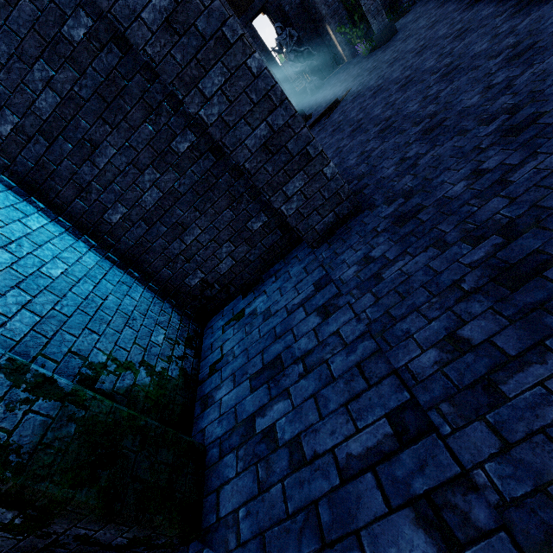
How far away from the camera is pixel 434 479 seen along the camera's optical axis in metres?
1.64

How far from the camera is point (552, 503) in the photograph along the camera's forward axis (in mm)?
1295

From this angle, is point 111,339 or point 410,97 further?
point 410,97

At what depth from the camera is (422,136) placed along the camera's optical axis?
446 centimetres

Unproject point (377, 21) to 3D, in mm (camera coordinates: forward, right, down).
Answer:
(11789, 4292, -10886)

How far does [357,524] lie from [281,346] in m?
1.85

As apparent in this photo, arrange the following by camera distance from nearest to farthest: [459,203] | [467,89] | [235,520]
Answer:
[235,520], [459,203], [467,89]

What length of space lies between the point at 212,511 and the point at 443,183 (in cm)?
424

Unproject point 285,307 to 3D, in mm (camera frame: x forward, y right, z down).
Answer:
(3938, 129, 437)

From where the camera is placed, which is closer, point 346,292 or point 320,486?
point 320,486

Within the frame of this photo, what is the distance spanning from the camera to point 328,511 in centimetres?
190

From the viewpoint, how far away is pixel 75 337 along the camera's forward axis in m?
3.04

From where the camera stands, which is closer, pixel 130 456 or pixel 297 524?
pixel 297 524

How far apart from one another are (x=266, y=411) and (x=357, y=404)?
1043 millimetres

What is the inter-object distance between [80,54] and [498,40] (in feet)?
21.7

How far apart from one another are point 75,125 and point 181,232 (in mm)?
1870

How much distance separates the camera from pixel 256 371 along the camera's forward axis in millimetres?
3432

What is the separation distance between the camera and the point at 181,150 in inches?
154

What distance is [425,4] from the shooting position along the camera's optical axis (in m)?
11.9

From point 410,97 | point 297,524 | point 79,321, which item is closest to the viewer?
point 297,524

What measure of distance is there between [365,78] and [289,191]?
935cm

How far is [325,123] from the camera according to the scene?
32.3ft

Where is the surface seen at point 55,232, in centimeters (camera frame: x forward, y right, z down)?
(383, -306, -60)
